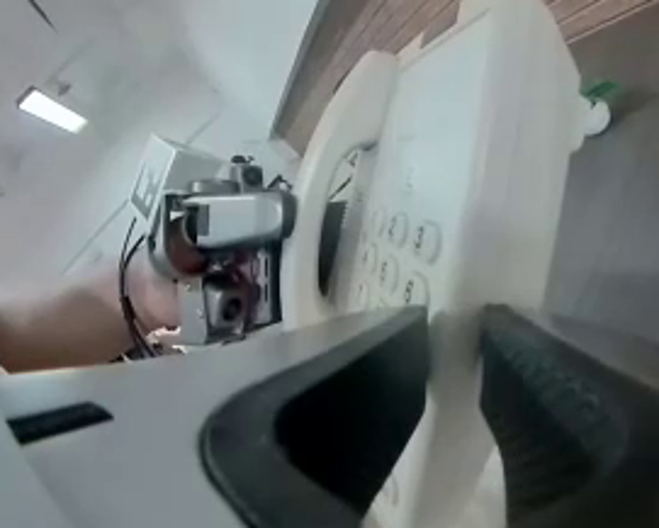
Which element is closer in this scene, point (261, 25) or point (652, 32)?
point (652, 32)

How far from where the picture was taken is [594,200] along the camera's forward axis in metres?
0.366

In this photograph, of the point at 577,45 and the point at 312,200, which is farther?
the point at 577,45

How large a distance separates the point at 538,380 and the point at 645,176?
393 millimetres

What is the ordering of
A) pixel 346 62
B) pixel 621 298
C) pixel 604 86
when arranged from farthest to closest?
pixel 346 62, pixel 604 86, pixel 621 298

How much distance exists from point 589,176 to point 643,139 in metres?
0.088

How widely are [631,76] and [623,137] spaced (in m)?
0.166

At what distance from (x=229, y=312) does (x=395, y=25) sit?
1350 mm

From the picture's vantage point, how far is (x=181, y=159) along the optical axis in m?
0.285

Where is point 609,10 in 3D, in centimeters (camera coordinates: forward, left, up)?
(53.7, -63.4, 56.1)

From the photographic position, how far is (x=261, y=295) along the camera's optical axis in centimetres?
31.0

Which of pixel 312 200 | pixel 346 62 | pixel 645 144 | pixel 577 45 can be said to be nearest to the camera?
pixel 312 200

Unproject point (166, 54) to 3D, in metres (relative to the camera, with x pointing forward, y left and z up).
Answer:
(4.223, 2.226, 2.408)

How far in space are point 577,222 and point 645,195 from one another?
0.300ft

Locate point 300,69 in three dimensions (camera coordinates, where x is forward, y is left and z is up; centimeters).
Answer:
(232.5, 26.4, 128.4)

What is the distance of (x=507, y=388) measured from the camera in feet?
0.321

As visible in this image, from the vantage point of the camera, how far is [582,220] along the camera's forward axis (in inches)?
14.60

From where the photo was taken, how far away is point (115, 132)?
437.2 cm

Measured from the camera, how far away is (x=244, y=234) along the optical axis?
0.216 meters

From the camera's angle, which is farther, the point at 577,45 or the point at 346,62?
the point at 346,62

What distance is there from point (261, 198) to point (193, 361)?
0.438ft

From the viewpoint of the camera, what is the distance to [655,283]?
0.252 metres

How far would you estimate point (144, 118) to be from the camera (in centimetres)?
440.8
